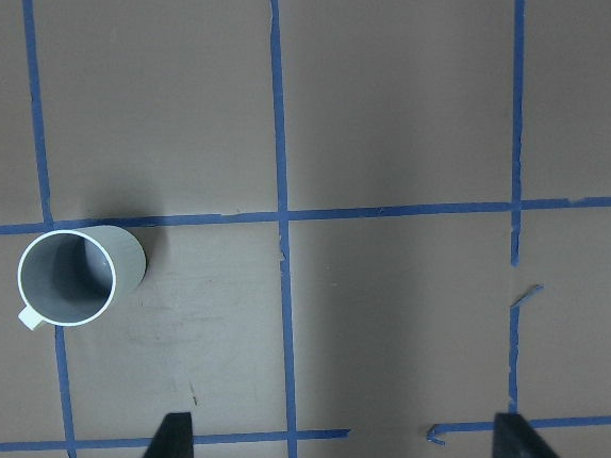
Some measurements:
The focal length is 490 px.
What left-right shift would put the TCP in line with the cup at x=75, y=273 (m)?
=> It comes to 0.248 m left.
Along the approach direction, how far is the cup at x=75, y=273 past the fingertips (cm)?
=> Looks like 34.8 cm.
